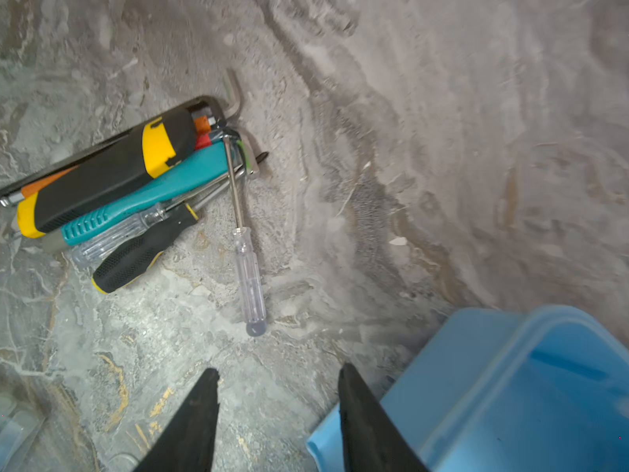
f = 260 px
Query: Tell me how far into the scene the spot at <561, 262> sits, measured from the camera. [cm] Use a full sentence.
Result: The range from the camera to the spot at <561, 262> is 23.6 centimeters.
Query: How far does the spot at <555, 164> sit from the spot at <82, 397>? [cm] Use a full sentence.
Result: From the spot at <82, 397> to the spot at <555, 164> it is 40.8 centimeters.
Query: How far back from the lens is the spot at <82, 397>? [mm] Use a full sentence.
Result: The camera is separated from the spot at <82, 397> by 174 millimeters.
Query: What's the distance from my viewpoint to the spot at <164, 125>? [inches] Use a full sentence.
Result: From where the picture was taken, the spot at <164, 125> is about 7.0 inches away.
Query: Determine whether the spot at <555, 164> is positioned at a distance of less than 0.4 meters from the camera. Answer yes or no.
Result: Yes
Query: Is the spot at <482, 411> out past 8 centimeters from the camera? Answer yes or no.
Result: Yes
